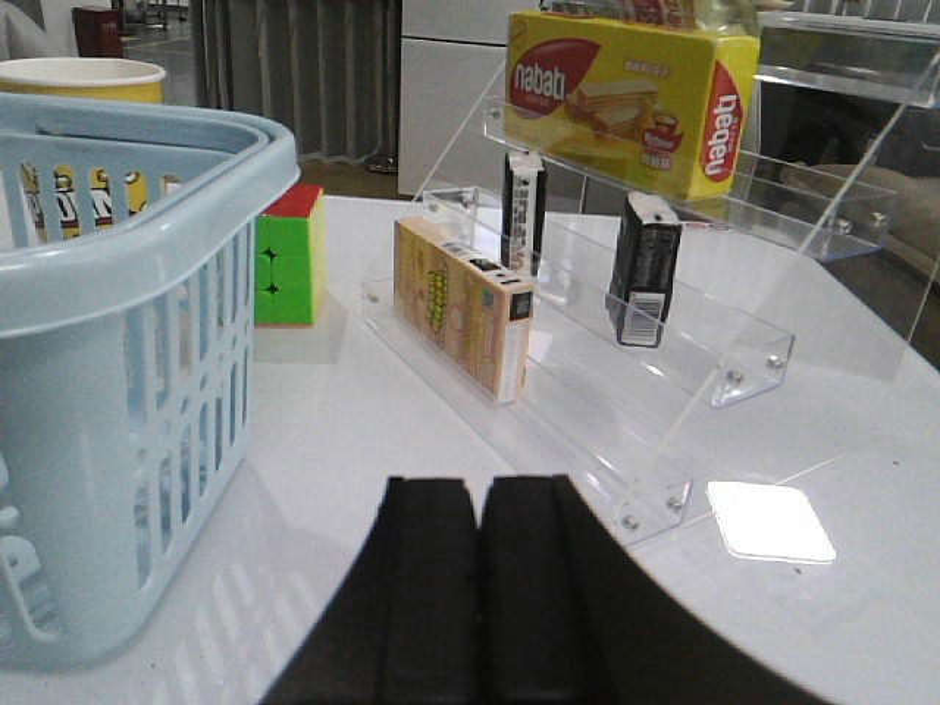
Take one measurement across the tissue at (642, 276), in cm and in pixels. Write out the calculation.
Actual size ≈ 8.4 cm
Edge pixels: (630, 345), (657, 196)
Size in pixels = √((657 - 630)² + (345 - 196)²) = 151 px
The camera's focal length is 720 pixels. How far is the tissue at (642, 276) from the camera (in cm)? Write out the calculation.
Distance from the camera = focal length × actual size / size in pixels = 720 × 8.4 / 151 = 40.1 cm
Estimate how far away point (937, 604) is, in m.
0.352
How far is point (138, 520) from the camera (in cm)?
27.8
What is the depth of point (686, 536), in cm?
38.4
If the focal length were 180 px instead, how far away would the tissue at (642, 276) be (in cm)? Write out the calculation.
Distance from the camera = focal length × actual size / size in pixels = 180 × 8.4 / 151 = 10.0 cm
